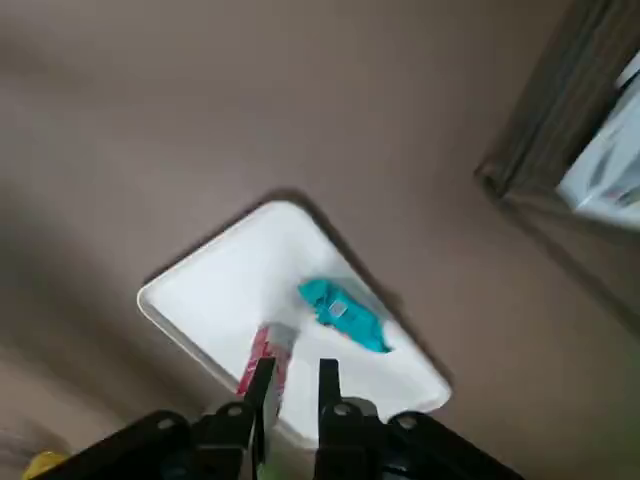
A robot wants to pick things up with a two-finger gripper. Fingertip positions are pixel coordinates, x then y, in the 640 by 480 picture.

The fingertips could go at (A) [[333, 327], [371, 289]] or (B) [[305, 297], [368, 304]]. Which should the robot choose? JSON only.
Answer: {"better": "A", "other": "finger_hits_object"}

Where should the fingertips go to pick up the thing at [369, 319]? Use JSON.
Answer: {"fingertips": [[310, 317], [355, 276]]}

